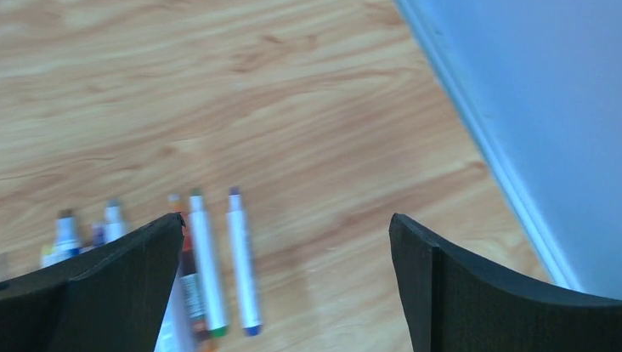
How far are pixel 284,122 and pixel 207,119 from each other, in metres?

0.065 metres.

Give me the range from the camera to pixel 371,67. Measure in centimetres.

35.3 centimetres.

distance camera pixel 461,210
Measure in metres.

0.330 metres.

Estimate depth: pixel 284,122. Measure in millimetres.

320 millimetres.

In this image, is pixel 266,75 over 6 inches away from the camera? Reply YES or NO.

YES.

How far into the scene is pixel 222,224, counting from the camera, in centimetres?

28.6 centimetres.

